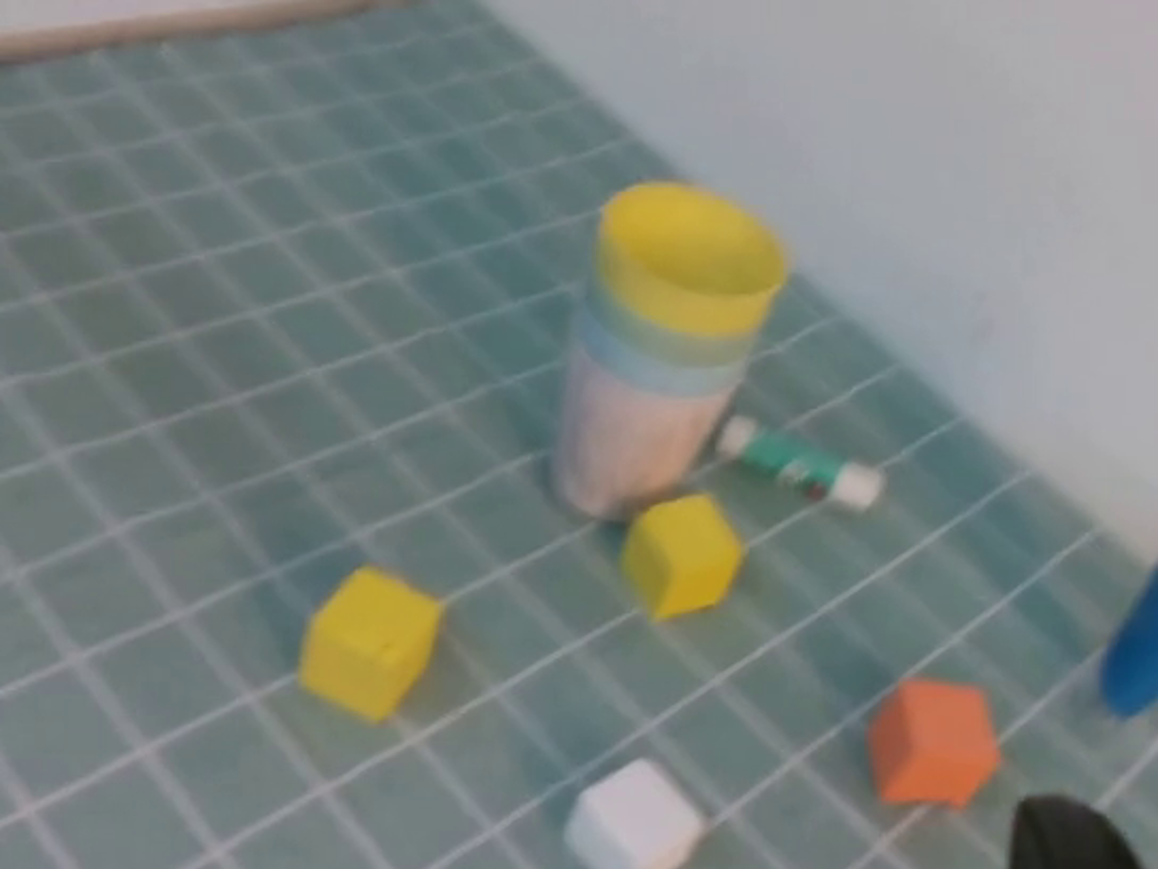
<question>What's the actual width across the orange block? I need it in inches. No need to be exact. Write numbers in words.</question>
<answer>Two inches</answer>
